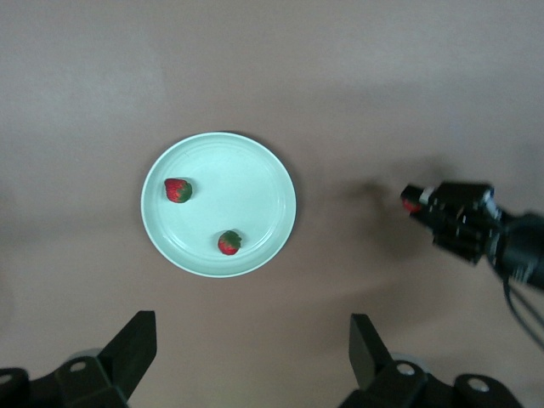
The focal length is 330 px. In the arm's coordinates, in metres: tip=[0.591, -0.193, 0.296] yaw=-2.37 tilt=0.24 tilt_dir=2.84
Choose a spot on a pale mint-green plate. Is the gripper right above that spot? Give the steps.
Pale mint-green plate: at (242, 186)
Going straight down, the gripper lands at: (241, 190)
Error right in the picture ≈ 0.001 m
Error up in the picture ≈ 0.006 m
Picture right, in the arm's axes = (cos(yaw), sin(yaw)) = (cos(-2.37), sin(-2.37)) = (-0.717, -0.697)
Picture up, in the arm's axes = (-sin(yaw), cos(yaw)) = (0.697, -0.717)
Move = error right * picture right + error up * picture up = 0.001 * (-0.717, -0.697) + 0.006 * (0.697, -0.717) = (0.003, -0.005) m
Goal = tip + move = (0.591, -0.193) + (0.003, -0.005) = (0.594, -0.198) m
Length of the move = sqrt(0.003^2 + (-0.005)^2) = 0.006 m
Lined up (within 0.02 m)? 0.006 < 0.02, so yes
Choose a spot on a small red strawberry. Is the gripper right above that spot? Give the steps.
Small red strawberry: at (178, 187)
Going straight down, the gripper lands at: (241, 190)
Error right in the picture ≈ -0.077 m
Error up in the picture ≈ 0.015 m
Picture right, in the arm's axes = (cos(yaw), sin(yaw)) = (cos(-2.37), sin(-2.37)) = (-0.717, -0.697)
Picture up, in the arm's axes = (-sin(yaw), cos(yaw)) = (0.697, -0.717)
Move = error right * picture right + error up * picture up = -0.077 * (-0.717, -0.697) + 0.015 * (0.697, -0.717) = (0.066, 0.043) m
Goal = tip + move = (0.591, -0.193) + (0.066, 0.043) = (0.657, -0.150) m
Length of the move = sqrt(0.066^2 + 0.043^2) = 0.079 m
Lined up (within 0.02 m)? 0.079 >= 0.02, so no
